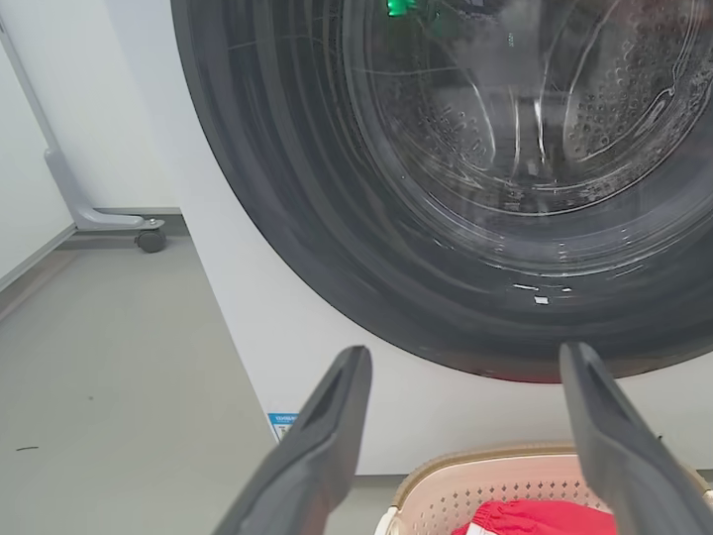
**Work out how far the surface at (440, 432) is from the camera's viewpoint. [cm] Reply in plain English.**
The z-distance from the camera to the surface at (440, 432) is 46.7 centimeters.

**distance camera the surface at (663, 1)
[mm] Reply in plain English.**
The surface at (663, 1) has a depth from the camera of 269 millimeters.

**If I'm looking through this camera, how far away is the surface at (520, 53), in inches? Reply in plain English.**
Looking through the camera, the surface at (520, 53) is about 12.3 inches away.

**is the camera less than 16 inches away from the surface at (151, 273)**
no

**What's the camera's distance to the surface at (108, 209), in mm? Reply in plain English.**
The camera is separated from the surface at (108, 209) by 1065 millimeters.

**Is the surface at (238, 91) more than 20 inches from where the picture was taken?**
no

